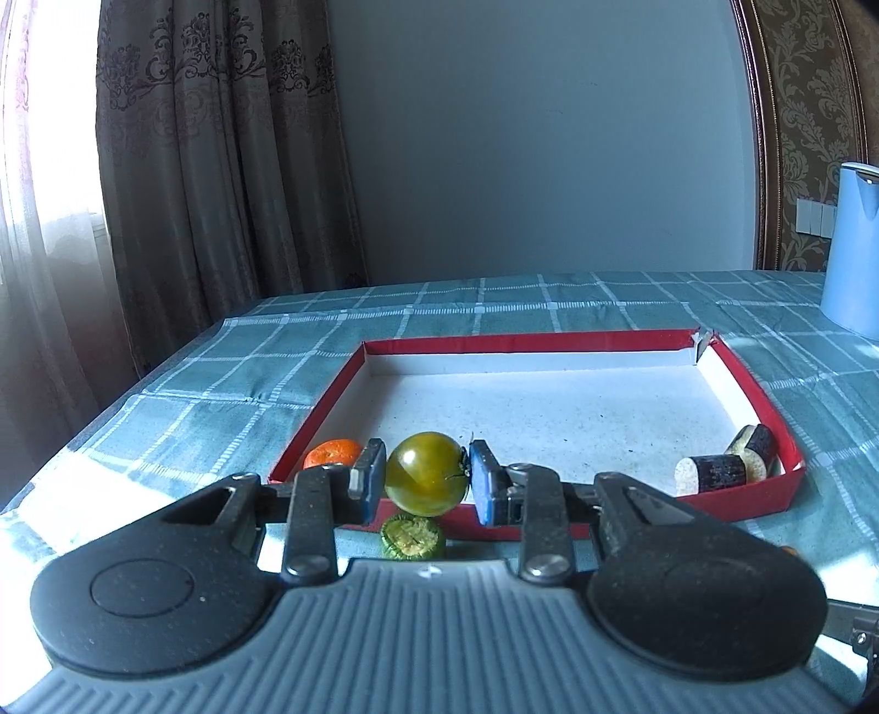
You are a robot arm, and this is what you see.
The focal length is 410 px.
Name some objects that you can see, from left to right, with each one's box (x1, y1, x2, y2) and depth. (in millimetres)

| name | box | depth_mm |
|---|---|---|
| patterned curtain | [97, 0, 365, 372] | 783 |
| red white box | [270, 330, 804, 540] | 298 |
| green cucumber piece | [380, 514, 446, 561] | 180 |
| eggplant piece | [675, 454, 747, 496] | 176 |
| eggplant piece | [725, 424, 778, 483] | 175 |

